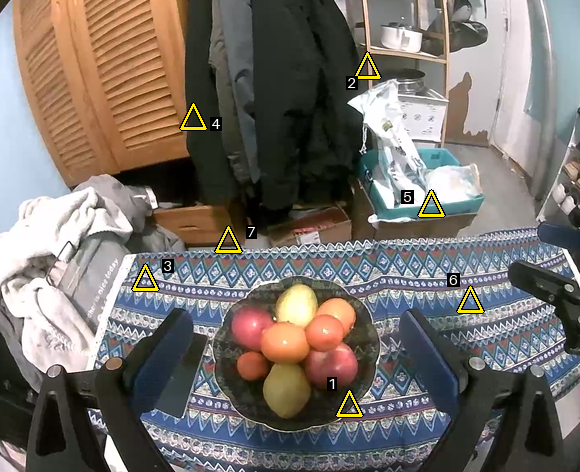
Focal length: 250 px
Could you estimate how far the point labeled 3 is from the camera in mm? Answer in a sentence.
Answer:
The range from the camera to the point labeled 3 is 450 mm.
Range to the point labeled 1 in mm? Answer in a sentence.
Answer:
The distance from the camera to the point labeled 1 is 261 mm.
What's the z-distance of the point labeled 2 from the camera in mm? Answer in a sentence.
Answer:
The depth of the point labeled 2 is 617 mm.
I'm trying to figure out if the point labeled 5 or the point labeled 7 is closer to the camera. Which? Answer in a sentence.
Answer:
Measured from the camera, the closer of the point labeled 5 and the point labeled 7 is the point labeled 5.
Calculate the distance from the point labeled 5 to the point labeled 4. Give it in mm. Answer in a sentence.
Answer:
The estimated distance from the point labeled 4 to the point labeled 5 is 667 mm.
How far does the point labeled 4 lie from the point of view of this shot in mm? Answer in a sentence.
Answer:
Seen from the camera, the point labeled 4 lies at a depth of 549 mm.
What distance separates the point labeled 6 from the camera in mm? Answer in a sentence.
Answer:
The estimated depth of the point labeled 6 from the camera is 368 mm.
